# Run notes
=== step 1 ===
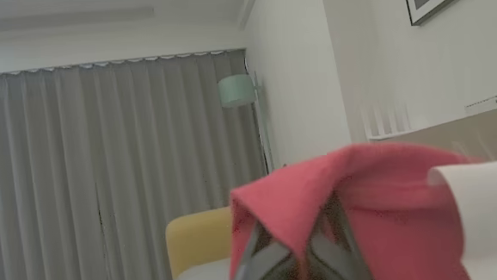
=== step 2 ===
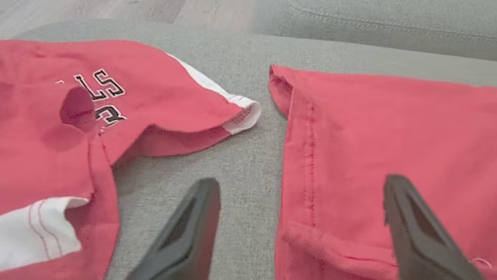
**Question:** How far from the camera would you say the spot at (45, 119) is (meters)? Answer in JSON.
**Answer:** {"result_m": 0.24}

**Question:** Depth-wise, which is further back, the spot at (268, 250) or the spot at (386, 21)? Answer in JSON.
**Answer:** {"result": "spot at (386, 21)"}

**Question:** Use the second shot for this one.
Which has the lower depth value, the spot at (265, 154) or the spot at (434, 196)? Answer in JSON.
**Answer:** {"result": "spot at (434, 196)"}

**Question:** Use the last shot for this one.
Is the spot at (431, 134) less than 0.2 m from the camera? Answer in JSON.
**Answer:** {"result": false}

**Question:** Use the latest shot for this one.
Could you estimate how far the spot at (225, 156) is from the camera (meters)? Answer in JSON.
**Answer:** {"result_m": 0.25}

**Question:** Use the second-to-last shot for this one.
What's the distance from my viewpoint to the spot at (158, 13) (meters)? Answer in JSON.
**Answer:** {"result_m": 3.78}

